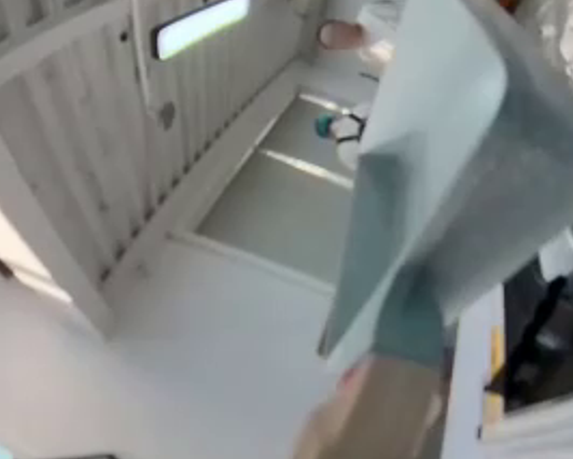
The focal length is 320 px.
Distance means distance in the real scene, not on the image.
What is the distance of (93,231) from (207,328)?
3.865 ft

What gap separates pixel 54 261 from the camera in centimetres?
166.3

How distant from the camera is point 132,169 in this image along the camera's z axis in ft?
8.49

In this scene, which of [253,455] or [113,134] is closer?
[253,455]

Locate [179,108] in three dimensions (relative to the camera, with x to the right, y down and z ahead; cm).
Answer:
(-96.7, -113.3, 300.0)

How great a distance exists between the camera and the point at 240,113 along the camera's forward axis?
4436mm

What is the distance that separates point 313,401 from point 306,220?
198.4 centimetres

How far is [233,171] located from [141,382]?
2576mm

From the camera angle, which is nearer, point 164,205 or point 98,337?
point 98,337

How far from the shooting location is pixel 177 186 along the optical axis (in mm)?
3456

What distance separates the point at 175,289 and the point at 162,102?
1.59m

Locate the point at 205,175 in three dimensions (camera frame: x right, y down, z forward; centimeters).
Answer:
(-88.0, -60.6, 363.0)

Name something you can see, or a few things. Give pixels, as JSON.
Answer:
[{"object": "pan", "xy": [466, 160]}]

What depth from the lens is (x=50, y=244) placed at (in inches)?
63.39

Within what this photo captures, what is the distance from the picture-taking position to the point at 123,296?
103.39 inches

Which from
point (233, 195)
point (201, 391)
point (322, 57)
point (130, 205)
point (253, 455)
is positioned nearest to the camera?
point (253, 455)

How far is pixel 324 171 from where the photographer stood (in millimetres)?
4260

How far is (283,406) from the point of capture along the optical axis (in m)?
2.20
